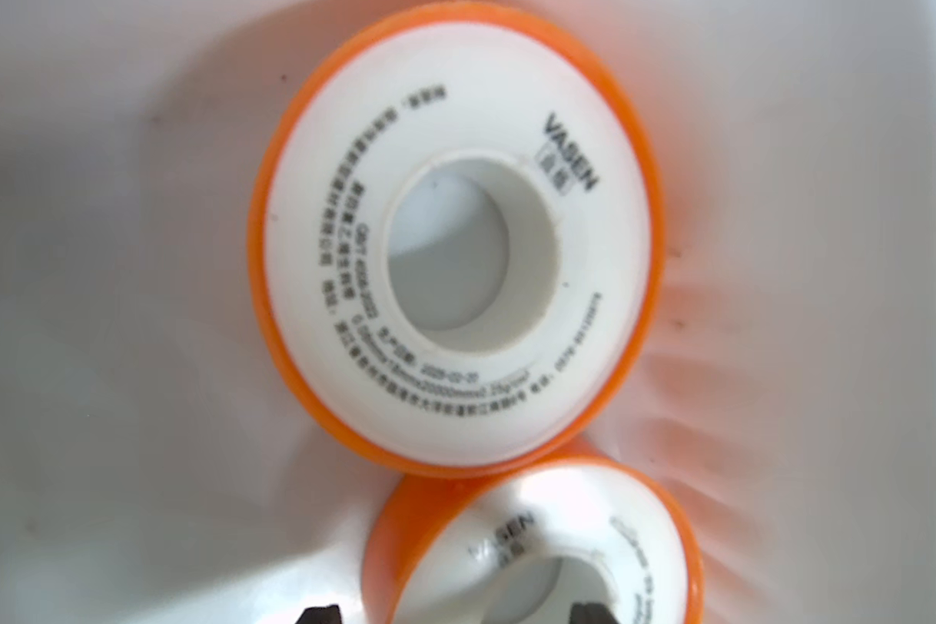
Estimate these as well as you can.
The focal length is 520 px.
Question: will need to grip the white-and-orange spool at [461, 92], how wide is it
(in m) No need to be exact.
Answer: It's about 0.07m across.

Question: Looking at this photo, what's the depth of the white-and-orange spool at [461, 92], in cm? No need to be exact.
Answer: The camera is 8cm from the white-and-orange spool at [461, 92].

